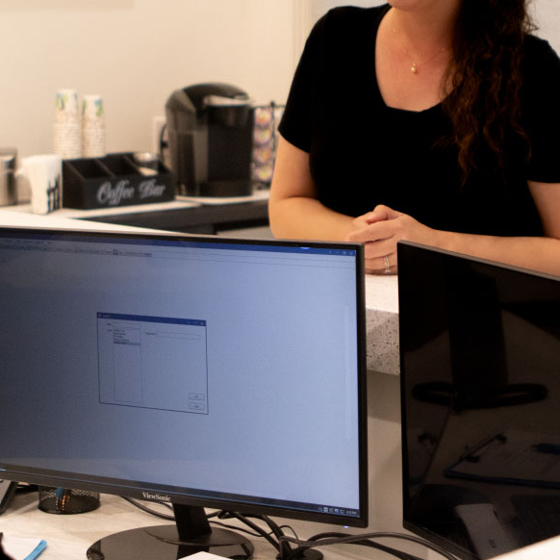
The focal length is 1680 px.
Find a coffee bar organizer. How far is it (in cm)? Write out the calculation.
Pixel: (114, 182)
Opposite edges: (63, 183), (173, 180)
Size in pixels = sqrt((173 - 63)^2 + (183 - 180)^2) = 110 px
Actual size ≈ 29.6 cm
Depth = focal length * actual size / size in pixels = 1680 * 29.6 / 110 = 452.1 cm
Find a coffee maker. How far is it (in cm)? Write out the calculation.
Pixel: (210, 140)
Opposite edges: (205, 84), (216, 195)
Size in pixels = sqrt((216 - 205)^2 + (195 - 84)^2) = 112 px
Actual size ≈ 31.4 cm
Depth = focal length * actual size / size in pixels = 1680 * 31.4 / 112 = 471.0 cm
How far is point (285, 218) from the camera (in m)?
2.916
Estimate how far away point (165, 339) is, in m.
2.361
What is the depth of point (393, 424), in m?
2.436
